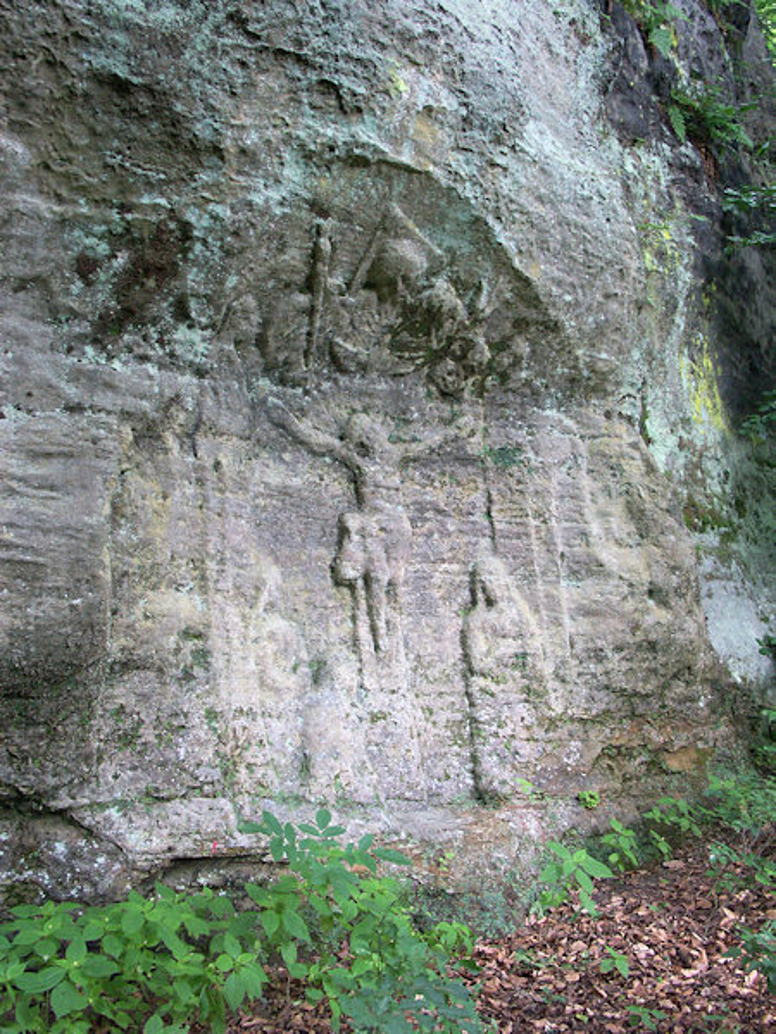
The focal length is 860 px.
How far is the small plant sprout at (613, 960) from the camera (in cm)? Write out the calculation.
Opposite edges: (609, 946), (609, 974)
Real span ≈ 11.5 cm
Apparent span = 974 - 946 = 28 px
Distance from the camera = focal length * real span / apparent span = 860 * 11.5 / 28 = 353.2 cm
